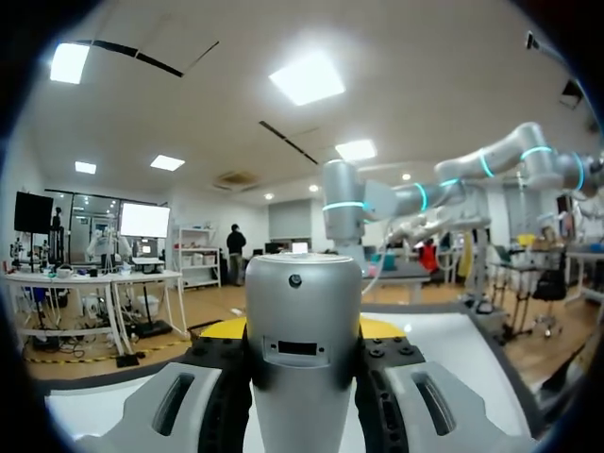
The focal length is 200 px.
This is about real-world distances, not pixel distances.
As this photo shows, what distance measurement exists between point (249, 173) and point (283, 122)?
1.907 meters

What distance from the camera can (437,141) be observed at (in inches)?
99.62

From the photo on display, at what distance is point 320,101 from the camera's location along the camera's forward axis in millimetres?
1976

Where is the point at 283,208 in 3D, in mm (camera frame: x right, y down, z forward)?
(-712, -783, 6148)

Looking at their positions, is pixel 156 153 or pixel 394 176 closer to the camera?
pixel 156 153

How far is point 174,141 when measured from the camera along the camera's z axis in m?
2.375

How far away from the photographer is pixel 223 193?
535.4 centimetres

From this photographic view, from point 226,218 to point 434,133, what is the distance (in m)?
5.377

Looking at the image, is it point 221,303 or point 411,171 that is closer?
point 221,303

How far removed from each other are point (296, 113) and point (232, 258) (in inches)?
155.15

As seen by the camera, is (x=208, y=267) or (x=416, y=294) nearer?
(x=416, y=294)

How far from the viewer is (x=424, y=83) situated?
4.653ft

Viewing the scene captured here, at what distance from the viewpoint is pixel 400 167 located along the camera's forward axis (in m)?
3.606

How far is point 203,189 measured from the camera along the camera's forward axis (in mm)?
4768

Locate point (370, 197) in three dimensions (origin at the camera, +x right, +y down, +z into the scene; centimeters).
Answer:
(15.9, -8.9, 47.7)

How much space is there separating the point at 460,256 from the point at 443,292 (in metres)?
1.400

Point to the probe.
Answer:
[303,349]

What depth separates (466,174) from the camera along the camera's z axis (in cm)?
49.5
